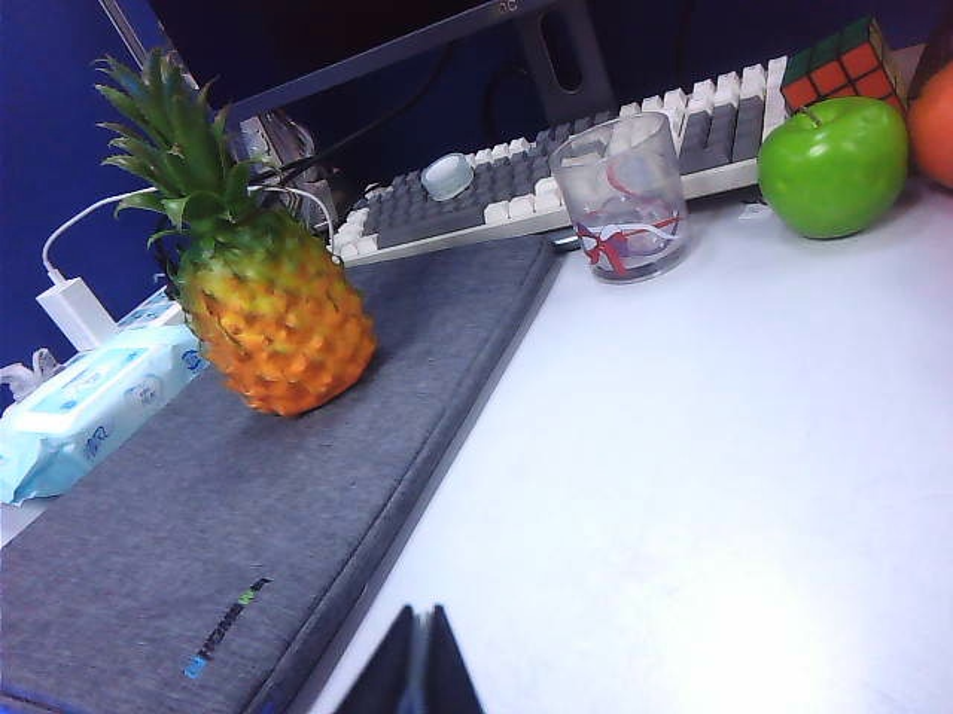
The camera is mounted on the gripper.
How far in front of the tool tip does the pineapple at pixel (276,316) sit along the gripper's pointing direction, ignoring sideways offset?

0.291 m

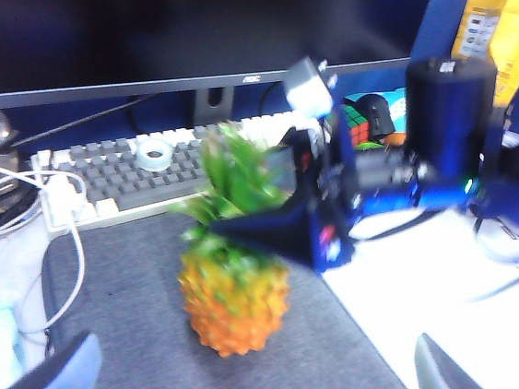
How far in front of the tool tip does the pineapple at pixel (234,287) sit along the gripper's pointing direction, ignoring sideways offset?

0.188 m

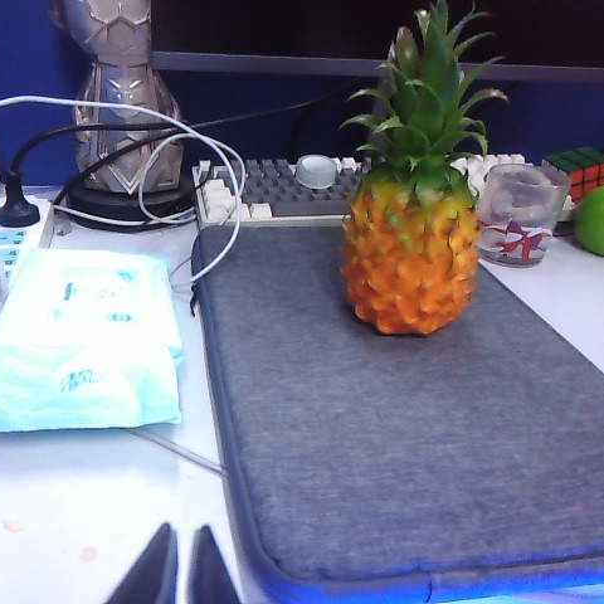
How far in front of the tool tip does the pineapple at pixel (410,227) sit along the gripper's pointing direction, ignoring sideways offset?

0.300 m

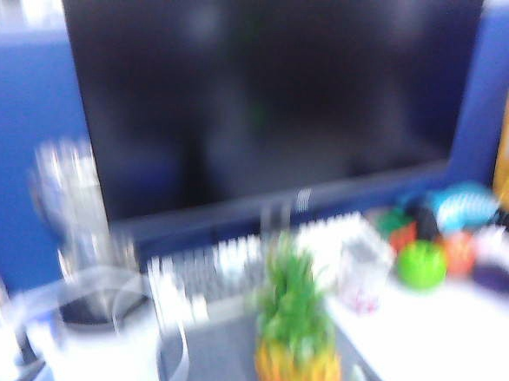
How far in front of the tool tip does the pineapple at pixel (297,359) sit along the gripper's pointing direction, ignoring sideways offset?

0.218 m

